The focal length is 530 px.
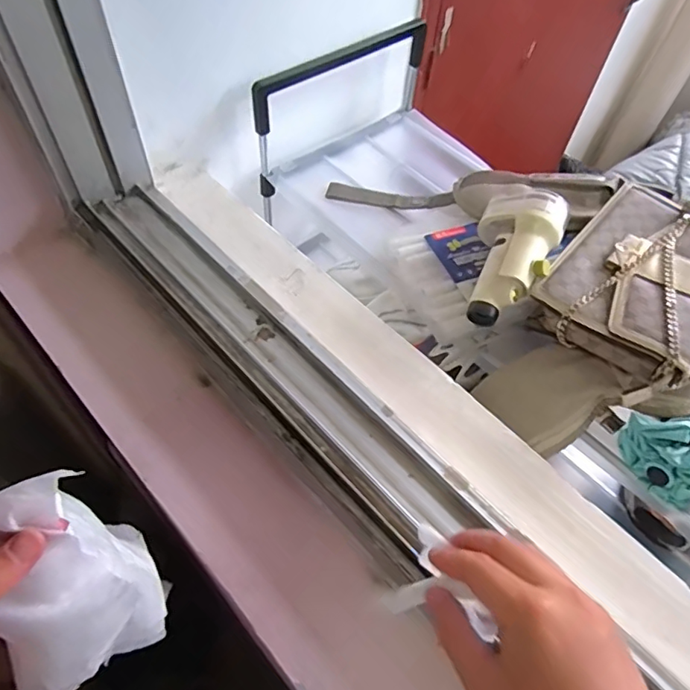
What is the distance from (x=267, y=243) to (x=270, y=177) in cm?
15.3

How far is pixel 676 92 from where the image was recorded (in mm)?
1455

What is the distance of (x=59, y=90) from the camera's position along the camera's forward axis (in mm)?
498

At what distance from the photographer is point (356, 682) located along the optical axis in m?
0.366

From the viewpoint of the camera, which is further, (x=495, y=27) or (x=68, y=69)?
(x=495, y=27)

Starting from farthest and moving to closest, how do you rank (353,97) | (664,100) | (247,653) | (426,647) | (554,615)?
1. (664,100)
2. (247,653)
3. (353,97)
4. (426,647)
5. (554,615)

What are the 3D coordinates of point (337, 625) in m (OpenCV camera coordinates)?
(-0.006, 0.201, 0.381)

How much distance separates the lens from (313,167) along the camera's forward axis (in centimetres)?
76.4

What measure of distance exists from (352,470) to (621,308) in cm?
30.0

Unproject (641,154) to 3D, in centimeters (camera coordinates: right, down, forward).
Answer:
(80.9, -51.9, 144.3)

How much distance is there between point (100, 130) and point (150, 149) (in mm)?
72

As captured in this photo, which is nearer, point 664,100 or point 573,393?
point 573,393

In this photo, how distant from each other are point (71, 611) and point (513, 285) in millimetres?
451

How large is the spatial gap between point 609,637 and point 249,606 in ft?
0.814

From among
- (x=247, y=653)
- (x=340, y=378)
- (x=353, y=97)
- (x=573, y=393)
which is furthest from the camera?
(x=247, y=653)

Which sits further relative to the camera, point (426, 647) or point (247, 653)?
point (247, 653)

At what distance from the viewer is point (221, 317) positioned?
500 mm

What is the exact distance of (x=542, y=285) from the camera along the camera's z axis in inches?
20.83

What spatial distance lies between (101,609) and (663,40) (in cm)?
174.5

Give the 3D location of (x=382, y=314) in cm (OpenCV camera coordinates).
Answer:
(5.3, -4.4, 75.3)

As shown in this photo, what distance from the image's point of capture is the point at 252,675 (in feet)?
3.458

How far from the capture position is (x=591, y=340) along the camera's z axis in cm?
50.1

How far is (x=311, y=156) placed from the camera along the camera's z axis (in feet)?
2.518
